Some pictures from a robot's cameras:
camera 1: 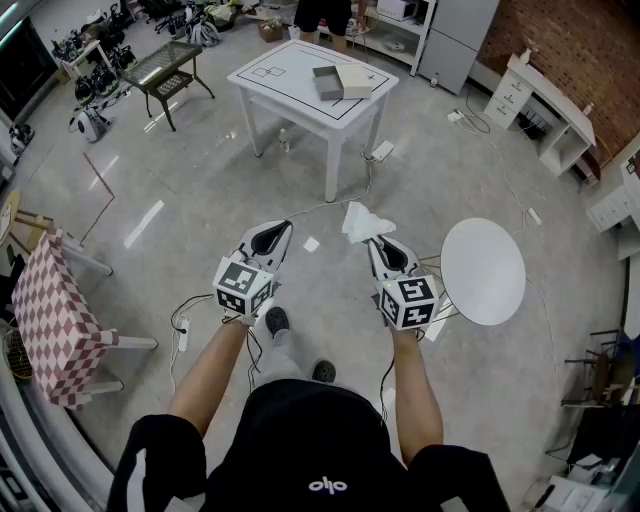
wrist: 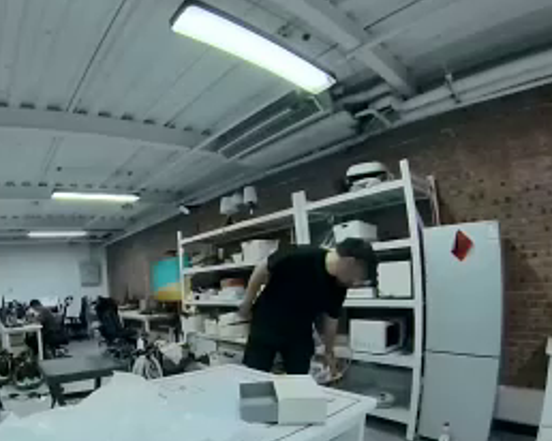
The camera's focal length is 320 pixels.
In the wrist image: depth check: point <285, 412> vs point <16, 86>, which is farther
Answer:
point <16, 86>
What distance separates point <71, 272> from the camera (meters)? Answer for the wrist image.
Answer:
5.14 m
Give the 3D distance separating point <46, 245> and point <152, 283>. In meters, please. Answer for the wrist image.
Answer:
2.21 m
